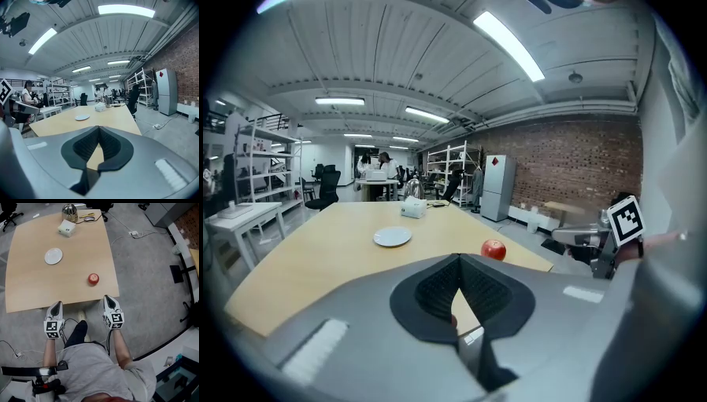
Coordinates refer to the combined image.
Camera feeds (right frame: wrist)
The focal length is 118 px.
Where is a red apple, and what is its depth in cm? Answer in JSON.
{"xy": [494, 249], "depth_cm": 32.4}
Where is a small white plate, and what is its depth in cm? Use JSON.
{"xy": [394, 237], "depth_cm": 43.5}
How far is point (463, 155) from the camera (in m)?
3.454
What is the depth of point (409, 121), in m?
3.772
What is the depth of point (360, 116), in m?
2.790
